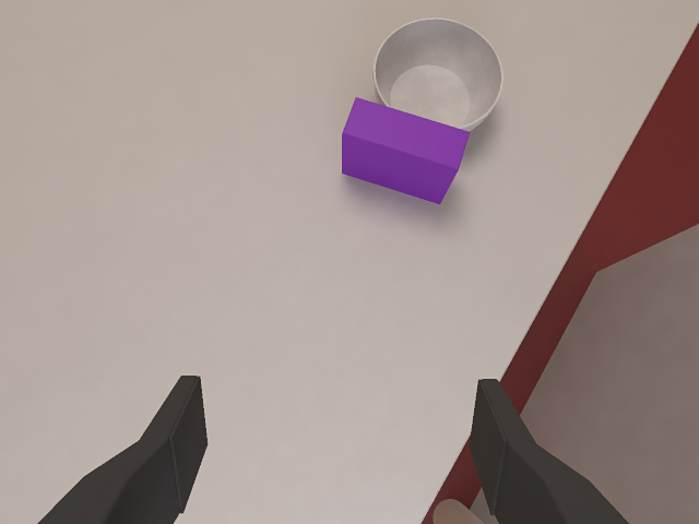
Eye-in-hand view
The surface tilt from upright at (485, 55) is 8 deg.
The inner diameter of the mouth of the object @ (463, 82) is 0.13 meters.
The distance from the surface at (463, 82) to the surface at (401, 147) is 0.17 meters.
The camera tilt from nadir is 15 deg.
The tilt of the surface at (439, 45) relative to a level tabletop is 63 deg.
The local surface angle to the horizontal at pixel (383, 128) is 0 deg.
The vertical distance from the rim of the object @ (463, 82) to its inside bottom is 0.05 meters.
